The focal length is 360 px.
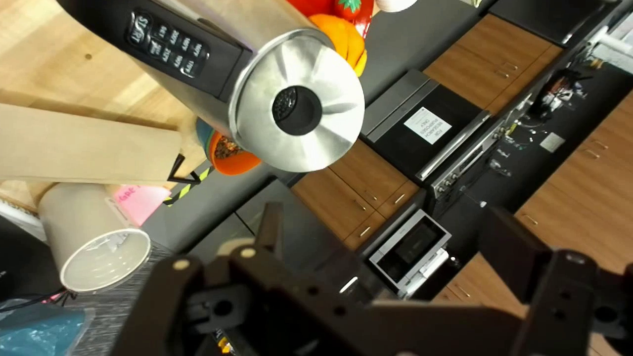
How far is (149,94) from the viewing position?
47.4 cm

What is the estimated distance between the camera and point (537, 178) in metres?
3.456

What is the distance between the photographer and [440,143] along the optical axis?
10.382 feet

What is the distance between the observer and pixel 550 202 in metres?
3.172

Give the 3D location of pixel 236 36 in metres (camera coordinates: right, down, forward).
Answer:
(-0.058, -0.102, 0.262)

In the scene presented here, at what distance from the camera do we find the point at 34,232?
46.1 cm

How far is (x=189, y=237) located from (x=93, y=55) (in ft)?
7.777

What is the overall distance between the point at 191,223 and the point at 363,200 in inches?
54.68

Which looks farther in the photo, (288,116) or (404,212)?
(404,212)

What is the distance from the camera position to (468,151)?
304.8cm

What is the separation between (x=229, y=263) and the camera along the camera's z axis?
4.62 inches

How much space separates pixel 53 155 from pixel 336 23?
15.71 inches

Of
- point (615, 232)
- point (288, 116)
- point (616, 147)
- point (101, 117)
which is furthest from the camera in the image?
point (616, 147)

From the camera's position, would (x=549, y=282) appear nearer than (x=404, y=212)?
Yes

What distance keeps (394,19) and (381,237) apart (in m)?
1.661

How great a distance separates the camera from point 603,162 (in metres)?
3.206

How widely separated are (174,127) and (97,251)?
0.649 ft

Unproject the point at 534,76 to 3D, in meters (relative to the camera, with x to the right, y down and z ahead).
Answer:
(1.973, -0.922, 3.287)

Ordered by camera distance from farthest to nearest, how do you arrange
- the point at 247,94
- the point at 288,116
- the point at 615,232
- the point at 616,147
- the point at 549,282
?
the point at 616,147
the point at 615,232
the point at 288,116
the point at 247,94
the point at 549,282

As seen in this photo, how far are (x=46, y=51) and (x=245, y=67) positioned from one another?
0.254m

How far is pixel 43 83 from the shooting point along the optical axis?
0.383m

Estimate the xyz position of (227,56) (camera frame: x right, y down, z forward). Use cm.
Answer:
(-6.1, -8.3, 24.6)
